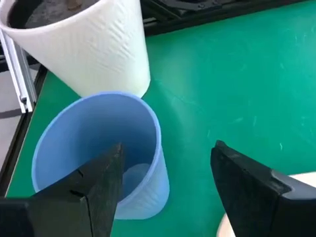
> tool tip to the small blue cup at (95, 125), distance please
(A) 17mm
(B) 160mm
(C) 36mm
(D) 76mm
D
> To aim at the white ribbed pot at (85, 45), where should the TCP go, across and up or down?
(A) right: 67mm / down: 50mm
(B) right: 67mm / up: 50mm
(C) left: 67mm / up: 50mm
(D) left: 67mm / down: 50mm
C
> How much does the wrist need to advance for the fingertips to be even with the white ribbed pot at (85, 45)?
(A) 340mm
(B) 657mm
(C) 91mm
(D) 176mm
C
